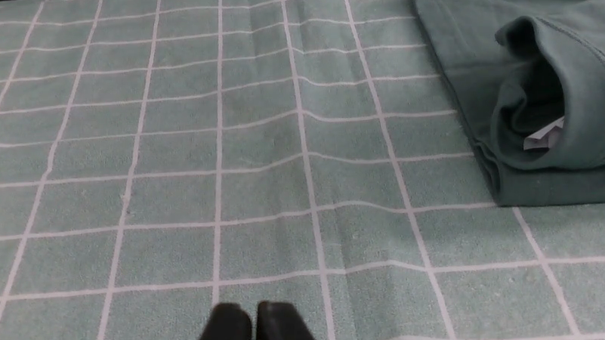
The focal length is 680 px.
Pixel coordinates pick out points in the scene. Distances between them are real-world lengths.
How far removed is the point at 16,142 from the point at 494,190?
10.36 inches

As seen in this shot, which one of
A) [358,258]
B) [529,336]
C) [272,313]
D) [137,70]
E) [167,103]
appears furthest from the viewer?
[137,70]

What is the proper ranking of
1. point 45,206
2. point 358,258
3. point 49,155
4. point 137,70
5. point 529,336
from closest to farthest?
point 529,336 → point 358,258 → point 45,206 → point 49,155 → point 137,70

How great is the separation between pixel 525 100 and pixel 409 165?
2.48 inches

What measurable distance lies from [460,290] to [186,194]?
0.140 m

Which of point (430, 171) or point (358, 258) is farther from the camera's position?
point (430, 171)

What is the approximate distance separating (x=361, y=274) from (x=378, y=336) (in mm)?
33

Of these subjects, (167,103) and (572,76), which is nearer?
(572,76)

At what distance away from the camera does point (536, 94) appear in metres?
0.331

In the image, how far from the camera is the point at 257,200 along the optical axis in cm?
33.9

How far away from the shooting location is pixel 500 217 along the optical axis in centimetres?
32.5

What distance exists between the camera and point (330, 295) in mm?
290

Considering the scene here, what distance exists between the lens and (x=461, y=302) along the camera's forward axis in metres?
0.286

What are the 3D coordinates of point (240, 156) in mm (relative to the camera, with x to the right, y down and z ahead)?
(-34, -8, 368)

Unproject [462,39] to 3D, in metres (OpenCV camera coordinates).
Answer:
(0.102, -0.084, 0.452)

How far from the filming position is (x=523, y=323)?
278mm

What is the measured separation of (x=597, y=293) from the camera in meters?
0.290

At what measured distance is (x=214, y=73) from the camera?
0.438m

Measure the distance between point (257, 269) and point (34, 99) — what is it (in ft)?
0.695

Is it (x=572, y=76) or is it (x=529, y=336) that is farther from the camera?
(x=572, y=76)

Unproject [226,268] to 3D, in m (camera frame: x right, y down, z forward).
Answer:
(-0.034, 0.044, 0.303)

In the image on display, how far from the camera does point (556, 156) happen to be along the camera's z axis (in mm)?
311
